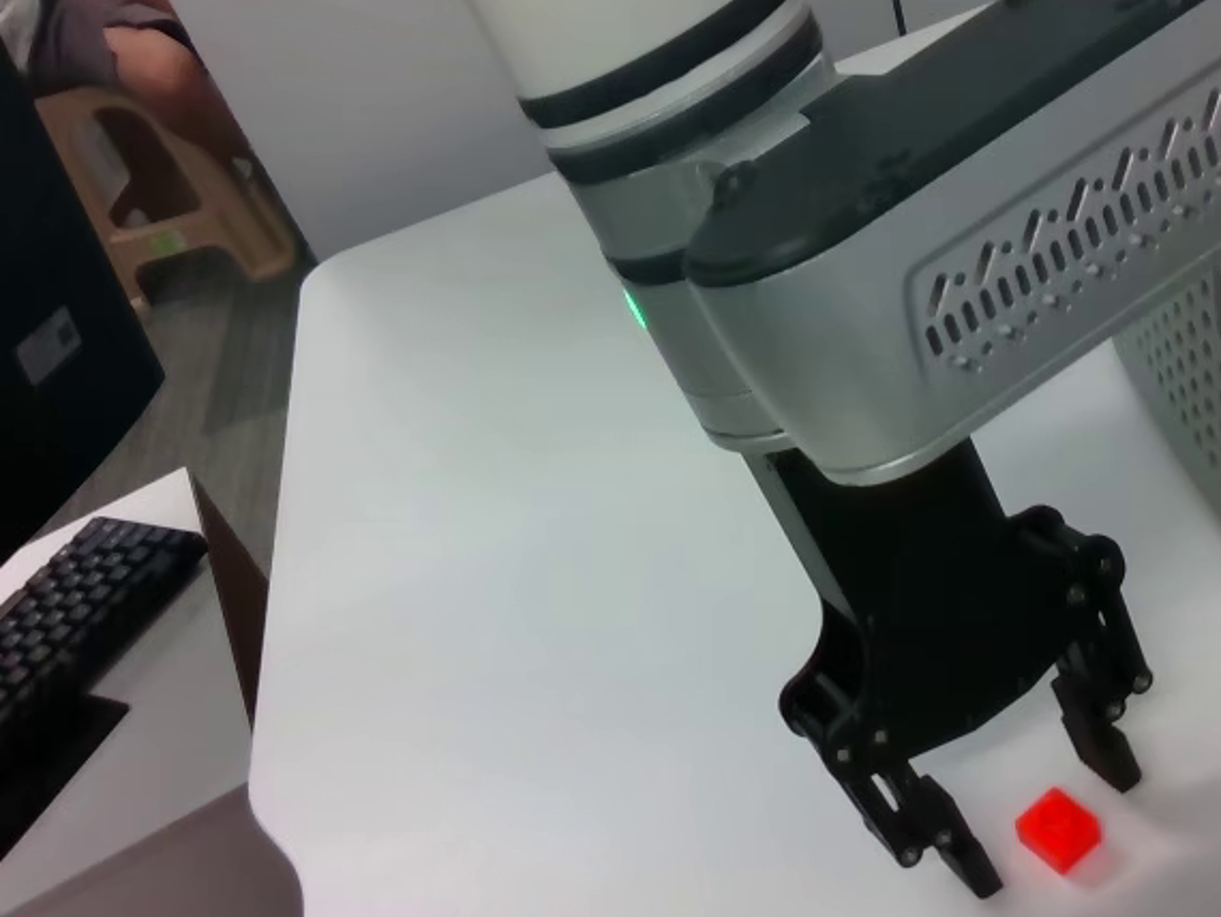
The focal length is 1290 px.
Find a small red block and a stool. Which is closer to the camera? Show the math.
Small red block: pixel (1059, 830), depth ≈ 34.7 cm
Stool: pixel (159, 198), depth ≈ 255.9 cm
Depths: 34.7 < 255.9
Closer: small red block
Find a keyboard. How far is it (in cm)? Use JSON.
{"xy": [112, 581], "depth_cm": 90.7}
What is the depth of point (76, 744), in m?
0.821
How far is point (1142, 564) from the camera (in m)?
0.416
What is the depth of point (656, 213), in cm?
23.5
